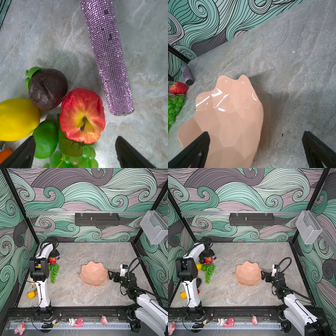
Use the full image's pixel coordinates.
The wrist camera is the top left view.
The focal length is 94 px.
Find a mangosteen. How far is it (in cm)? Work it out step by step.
Position in the image: (47, 88)
Endpoints: (36, 106), (57, 70)
Apparent span = sqrt((57 - 36)^2 + (106 - 70)^2) = 42 px
Actual span: about 5.8 cm
Distance from the camera = focal length * actual span / apparent span = 94 * 5.8 / 42 = 13.0 cm
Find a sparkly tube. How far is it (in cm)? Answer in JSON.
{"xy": [108, 58], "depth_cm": 12.8}
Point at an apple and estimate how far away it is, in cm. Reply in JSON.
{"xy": [82, 116], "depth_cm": 11.6}
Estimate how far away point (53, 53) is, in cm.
17.4
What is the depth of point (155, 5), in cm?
14.4
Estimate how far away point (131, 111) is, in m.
0.136
